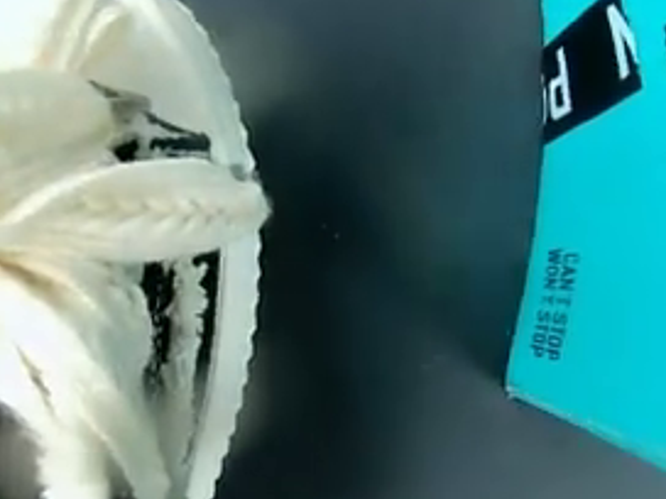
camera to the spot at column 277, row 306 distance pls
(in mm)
218 millimetres.
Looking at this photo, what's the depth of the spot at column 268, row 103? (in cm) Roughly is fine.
22 centimetres.
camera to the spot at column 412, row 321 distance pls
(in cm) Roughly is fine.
23 centimetres.
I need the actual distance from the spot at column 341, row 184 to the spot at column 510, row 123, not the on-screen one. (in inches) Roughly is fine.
4 inches.
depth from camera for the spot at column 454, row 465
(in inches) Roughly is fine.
9 inches.
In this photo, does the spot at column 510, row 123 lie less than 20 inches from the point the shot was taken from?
Yes.
